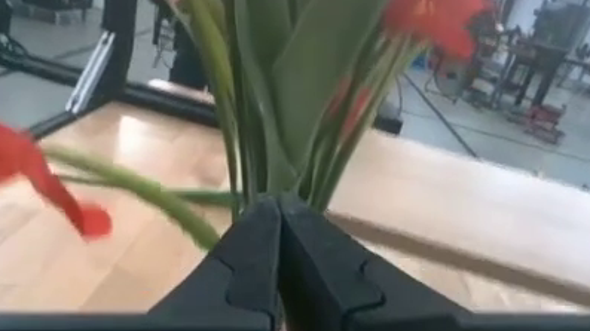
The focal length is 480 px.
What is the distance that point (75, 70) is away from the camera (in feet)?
2.512

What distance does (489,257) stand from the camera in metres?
0.266

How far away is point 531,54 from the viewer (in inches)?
173.46

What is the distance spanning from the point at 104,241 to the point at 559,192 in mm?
386

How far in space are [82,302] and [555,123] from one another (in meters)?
4.733

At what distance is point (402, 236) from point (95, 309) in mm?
223

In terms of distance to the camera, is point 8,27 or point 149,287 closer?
point 149,287

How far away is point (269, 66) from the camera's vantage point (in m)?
0.120

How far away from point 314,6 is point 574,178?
4.329 metres

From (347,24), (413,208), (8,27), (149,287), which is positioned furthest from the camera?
(8,27)

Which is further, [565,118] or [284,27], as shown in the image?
[565,118]

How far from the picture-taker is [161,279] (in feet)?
1.282

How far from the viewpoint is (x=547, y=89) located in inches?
174.65

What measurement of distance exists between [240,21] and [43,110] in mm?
624

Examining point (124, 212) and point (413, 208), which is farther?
point (124, 212)

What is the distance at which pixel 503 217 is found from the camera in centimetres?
32.4

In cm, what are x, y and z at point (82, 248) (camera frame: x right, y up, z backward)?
(-18.1, -7.1, -39.3)

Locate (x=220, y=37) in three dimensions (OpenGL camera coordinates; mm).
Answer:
(-20, 34, -124)

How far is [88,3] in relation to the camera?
3.796 metres

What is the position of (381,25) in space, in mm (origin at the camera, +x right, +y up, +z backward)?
(20, 33, -116)

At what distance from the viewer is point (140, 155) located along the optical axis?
0.600m

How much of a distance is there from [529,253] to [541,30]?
4.682 m

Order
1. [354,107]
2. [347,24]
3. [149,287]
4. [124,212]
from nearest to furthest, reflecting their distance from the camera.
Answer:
1. [347,24]
2. [354,107]
3. [149,287]
4. [124,212]
